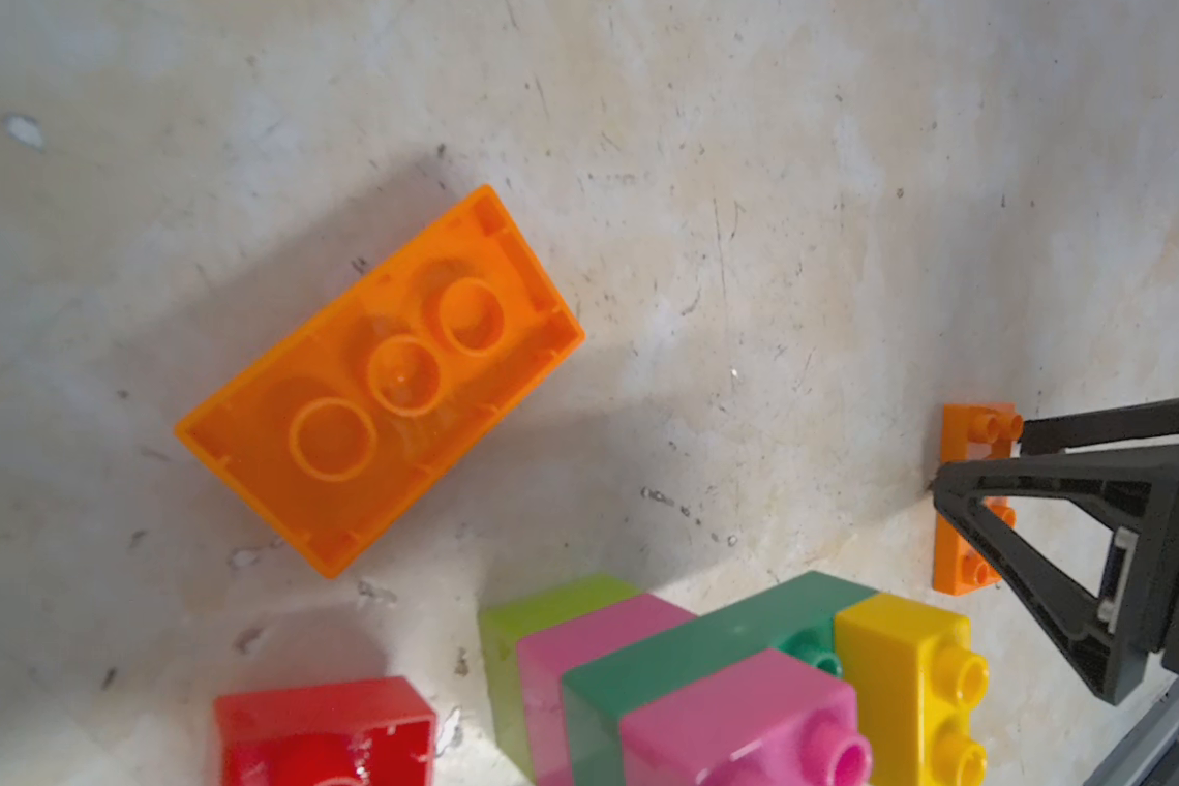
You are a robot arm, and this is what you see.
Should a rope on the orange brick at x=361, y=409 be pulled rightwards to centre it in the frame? yes
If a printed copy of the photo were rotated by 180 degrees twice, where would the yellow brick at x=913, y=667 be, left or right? right
